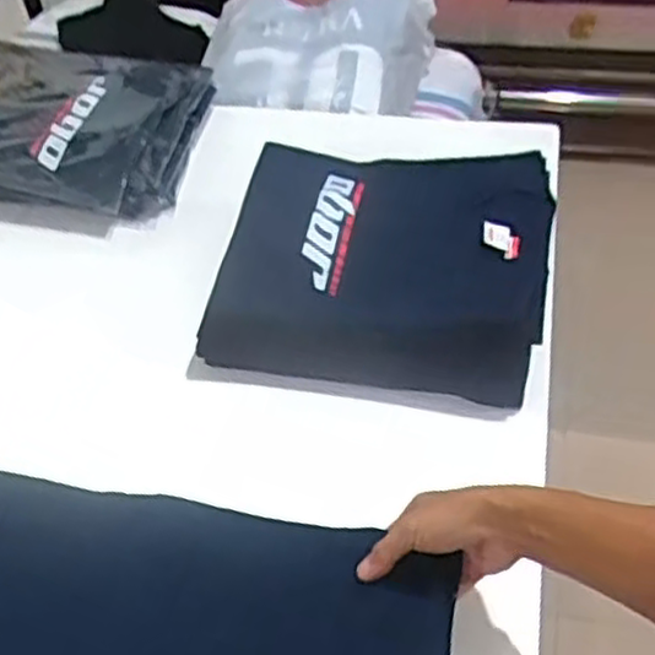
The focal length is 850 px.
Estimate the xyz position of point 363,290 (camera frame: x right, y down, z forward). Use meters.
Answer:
(0.036, -0.036, 0.900)

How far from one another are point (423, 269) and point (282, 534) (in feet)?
1.099

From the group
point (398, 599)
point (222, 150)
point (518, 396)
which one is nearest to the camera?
point (398, 599)

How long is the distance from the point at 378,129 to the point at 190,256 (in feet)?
1.074

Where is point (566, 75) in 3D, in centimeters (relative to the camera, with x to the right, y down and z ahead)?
(61.6, -64.3, 243.8)

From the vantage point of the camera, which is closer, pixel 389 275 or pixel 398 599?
pixel 398 599

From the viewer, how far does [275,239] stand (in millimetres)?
899

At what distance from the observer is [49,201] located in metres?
1.091

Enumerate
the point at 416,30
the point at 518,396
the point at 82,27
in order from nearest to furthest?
the point at 518,396 → the point at 416,30 → the point at 82,27

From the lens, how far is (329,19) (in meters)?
1.341

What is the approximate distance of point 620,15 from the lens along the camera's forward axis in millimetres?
2304

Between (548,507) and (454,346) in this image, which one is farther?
(454,346)

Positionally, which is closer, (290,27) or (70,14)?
(290,27)

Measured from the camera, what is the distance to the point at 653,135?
268.1 centimetres

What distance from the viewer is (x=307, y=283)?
0.891m

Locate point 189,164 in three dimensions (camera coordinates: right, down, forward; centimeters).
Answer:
(-18.8, -21.4, 117.7)

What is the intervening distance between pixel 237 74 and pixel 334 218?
16.72 inches

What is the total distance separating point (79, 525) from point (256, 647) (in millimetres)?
197

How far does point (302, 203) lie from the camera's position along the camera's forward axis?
957 mm

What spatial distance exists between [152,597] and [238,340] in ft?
0.960

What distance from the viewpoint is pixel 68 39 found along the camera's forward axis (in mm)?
1616

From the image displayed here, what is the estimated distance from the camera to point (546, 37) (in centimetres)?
259.4

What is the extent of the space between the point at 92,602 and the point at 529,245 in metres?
0.571
